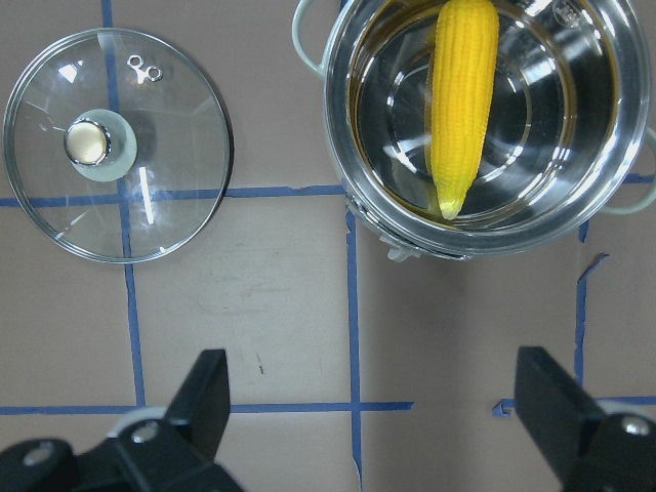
What's the depth to pixel (46, 361)? -> approximately 526 mm
camera to pixel (466, 228) distance pls -> approximately 374 mm
Is pixel (229, 300) or pixel (562, 79) the nearer one? -> pixel (562, 79)
Tell me how far it is between pixel (329, 115) and pixel (46, 361). -> approximately 424 mm
Say the depth of pixel (338, 321). -> approximately 511 mm
